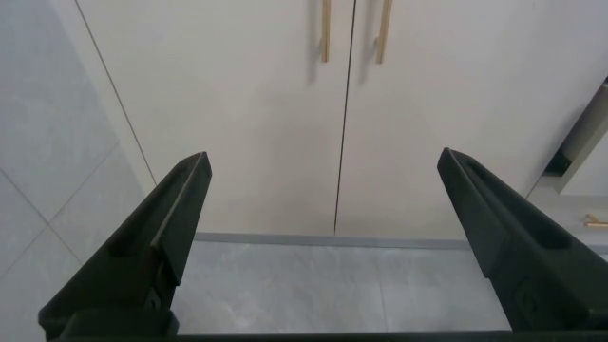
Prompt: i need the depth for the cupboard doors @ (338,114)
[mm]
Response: 543

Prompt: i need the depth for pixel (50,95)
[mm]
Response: 452

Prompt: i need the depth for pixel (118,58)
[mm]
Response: 496

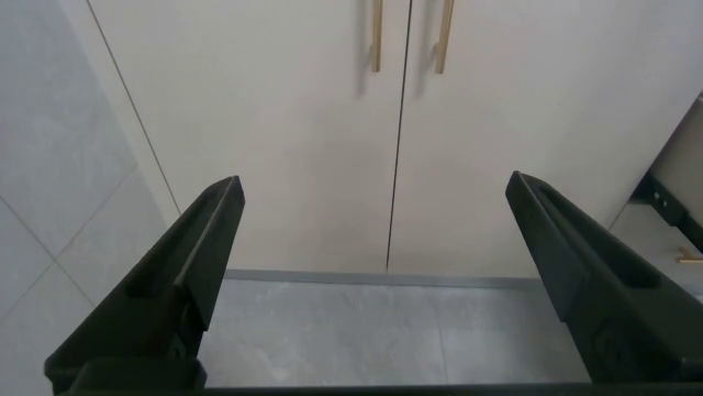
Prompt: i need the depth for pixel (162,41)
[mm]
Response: 469

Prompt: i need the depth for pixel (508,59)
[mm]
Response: 459

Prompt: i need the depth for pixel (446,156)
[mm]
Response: 566

